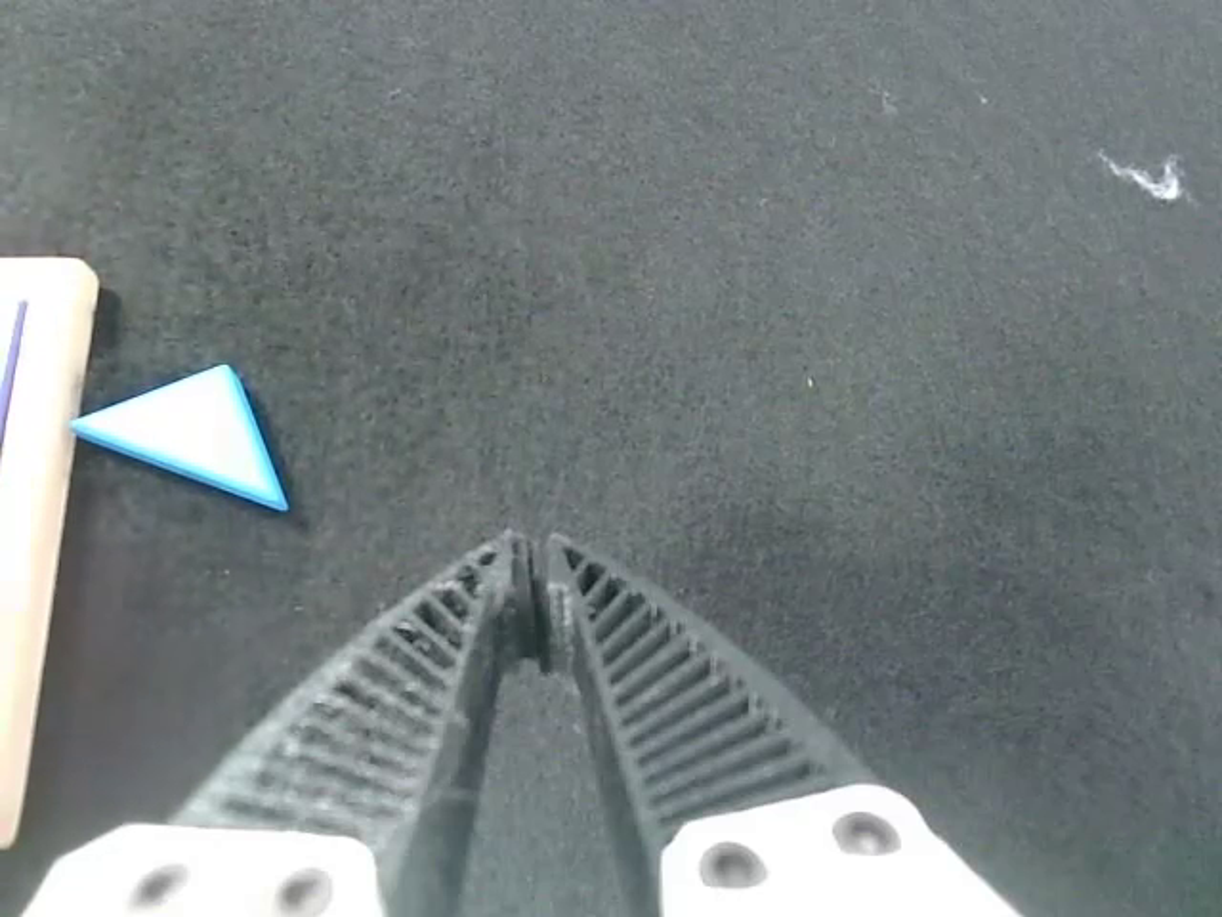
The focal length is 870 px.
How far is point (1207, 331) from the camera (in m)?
0.213
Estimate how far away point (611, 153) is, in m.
0.220
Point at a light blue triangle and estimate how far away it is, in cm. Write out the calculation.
Position in the image: (193, 436)
Endpoints: (176, 475), (216, 367)
Size in pixels = √((216 − 176)² + (475 − 367)²) = 115 px
True size ≈ 2.4 cm
Distance from the camera = focal length × true size / size in pixels = 870 × 2.4 / 115 = 18.2 cm
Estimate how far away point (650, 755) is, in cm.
9.2
